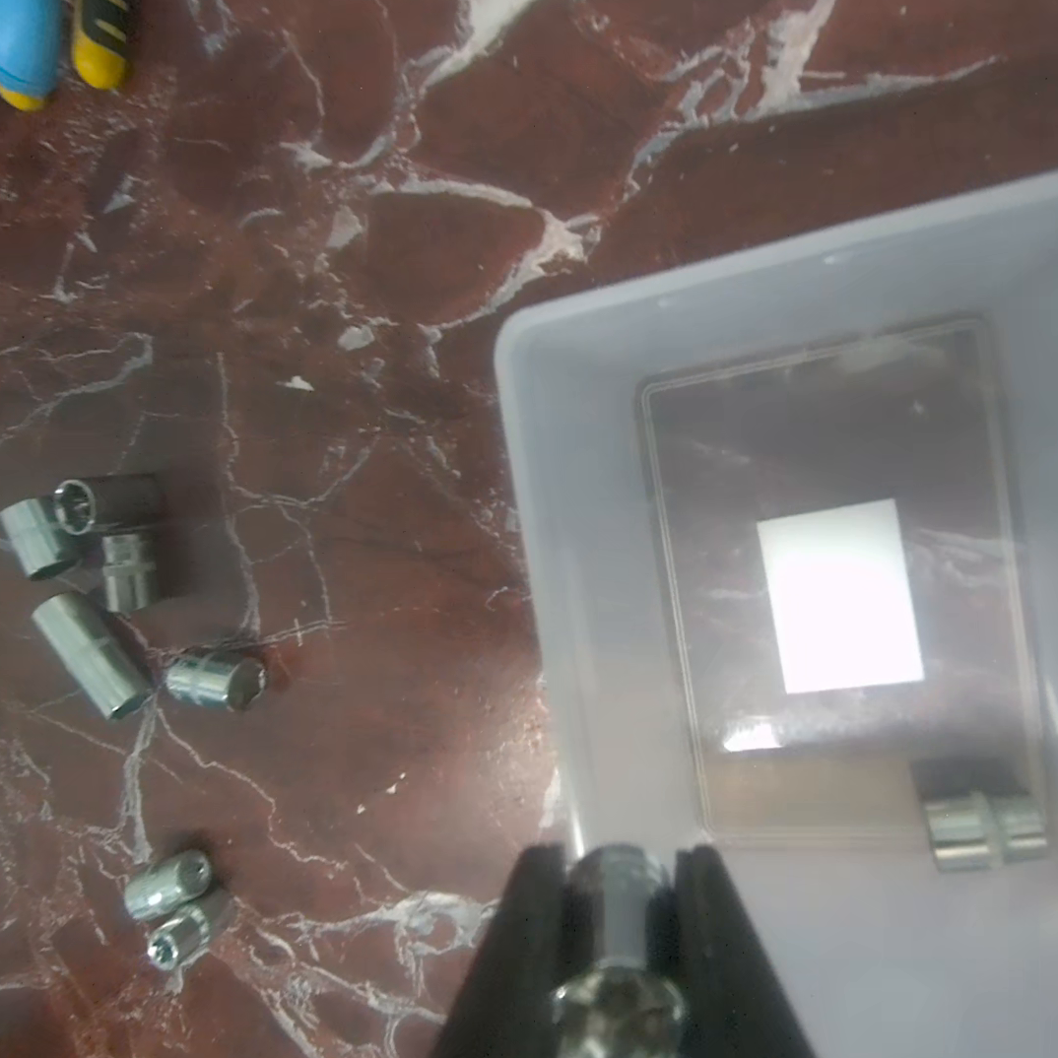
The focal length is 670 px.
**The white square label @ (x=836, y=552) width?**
Best guess: 3.6 cm.

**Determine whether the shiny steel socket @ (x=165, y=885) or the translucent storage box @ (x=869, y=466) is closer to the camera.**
the translucent storage box

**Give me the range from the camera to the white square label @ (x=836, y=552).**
It's roughly 17.8 cm from the lens.

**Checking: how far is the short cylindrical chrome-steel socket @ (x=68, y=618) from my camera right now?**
The camera is 24.4 cm from the short cylindrical chrome-steel socket @ (x=68, y=618).

